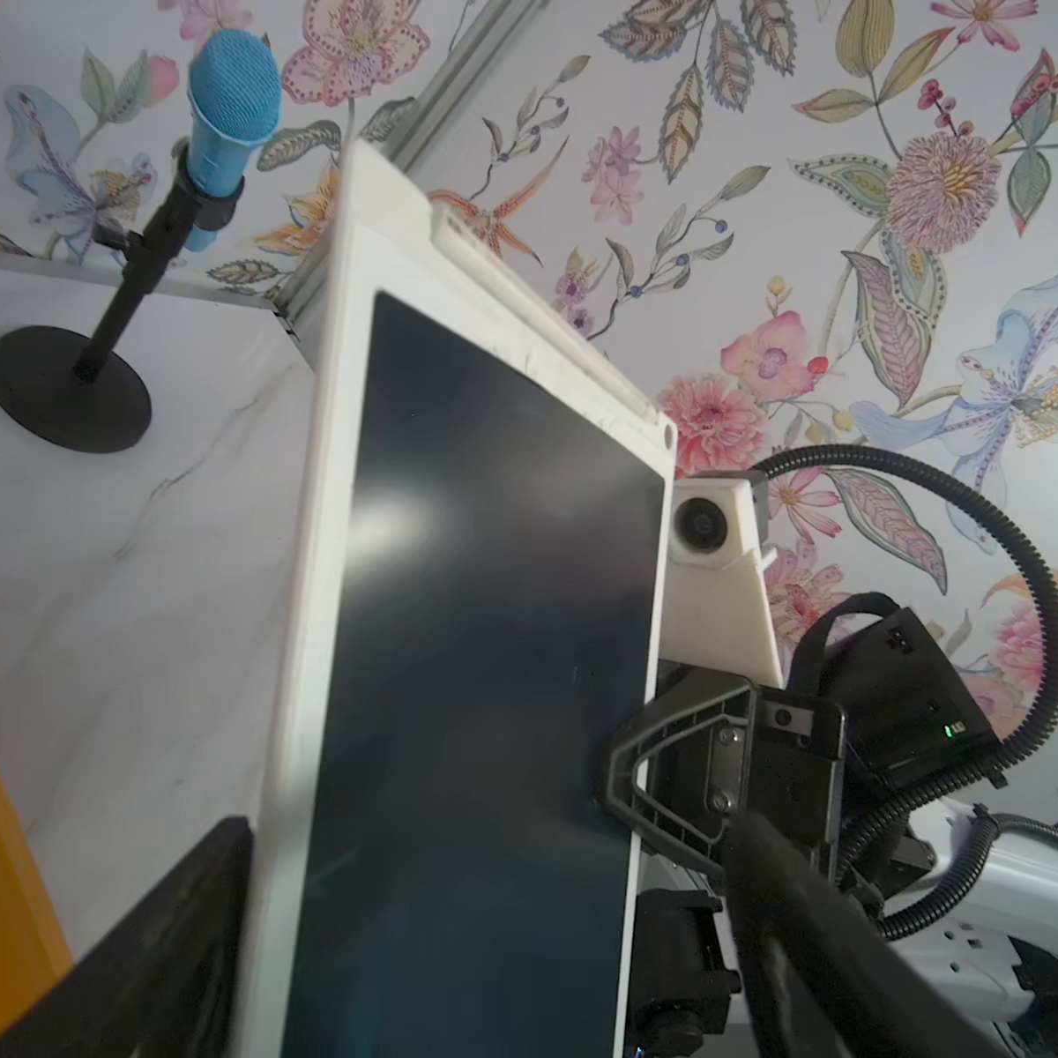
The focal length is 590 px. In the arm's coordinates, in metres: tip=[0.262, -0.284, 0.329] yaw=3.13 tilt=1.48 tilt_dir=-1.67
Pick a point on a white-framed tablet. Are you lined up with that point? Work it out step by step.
White-framed tablet: pixel (447, 868)
Spot straight below the gripper: (394, 911)
Offset right in the picture ≈ 0.011 m
Offset up in the picture ≈ 0.011 m
Picture right, in the arm's axes = (cos(yaw), sin(yaw)) = (cos(3.13), sin(3.13)) = (-1.000, 0.012)
Picture up, in the arm's axes = (-sin(yaw), cos(yaw)) = (-0.012, -1.000)
Move = offset right · picture right + offset up · picture up = 0.011 · (-1.000, 0.012) + 0.011 · (-0.012, -1.000) = (-0.011, -0.011) m
Goal = tip + move = (0.262, -0.284) + (-0.011, -0.011) = (0.251, -0.295) m
Length of the move = √((-0.011)² + (-0.011)²) = 0.016 m
Lined up (within 0.02 m)? 0.016 < 0.02, so yes
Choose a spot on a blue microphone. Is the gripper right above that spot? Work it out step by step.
Blue microphone: pixel (230, 78)
Spot straight below the gripper: (394, 911)
Offset right in the picture ≈ -0.170 m
Offset up in the picture ≈ 0.332 m
Picture right, in the arm's axes = (cos(yaw), sin(yaw)) = (cos(3.13), sin(3.13)) = (-1.000, 0.012)
Picture up, in the arm's axes = (-sin(yaw), cos(yaw)) = (-0.012, -1.000)
Move = offset right · picture right + offset up · picture up = -0.170 · (-1.000, 0.012) + 0.332 · (-0.012, -1.000) = (0.166, -0.334) m
Goal = tip + move = (0.262, -0.284) + (0.166, -0.334) = (0.428, -0.618) m
Length of the move = √(0.166² + (-0.334)²) = 0.373 m
Lined up (within 0.02 m)? 0.373 ≥ 0.02, so no
